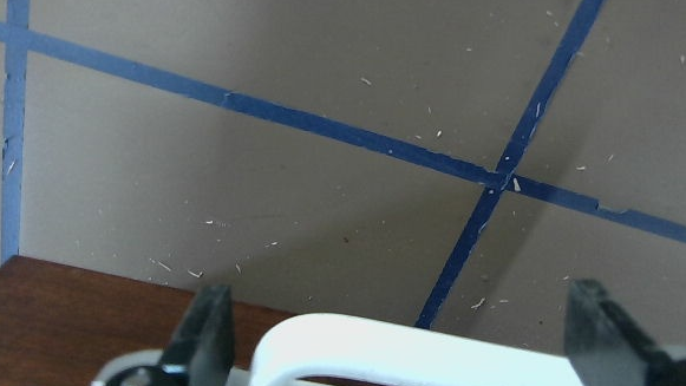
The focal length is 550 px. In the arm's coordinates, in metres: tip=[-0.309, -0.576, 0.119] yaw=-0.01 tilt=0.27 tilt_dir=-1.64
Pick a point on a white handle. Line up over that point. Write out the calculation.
White handle: pixel (359, 349)
Where the gripper would land: (389, 118)
Error right in the picture ≈ -0.011 m
Error up in the picture ≈ -0.011 m
Picture right, in the arm's axes = (cos(yaw), sin(yaw)) = (cos(-0.01), sin(-0.01)) = (1.000, -0.010)
Picture up, in the arm's axes = (-sin(yaw), cos(yaw)) = (0.010, 1.000)
Move = error right × picture right + error up × picture up = -0.011 × (1.000, -0.010) + (-0.011) × (0.010, 1.000) = (-0.011, -0.011) m
New position = tip + move = (-0.309, -0.576) + (-0.011, -0.011) = (-0.320, -0.587) m
Distance to move = √((-0.011)² + (-0.011)²) = 0.016 m
Already lined up (within 0.02 m)? 0.016 < 0.02, so yes
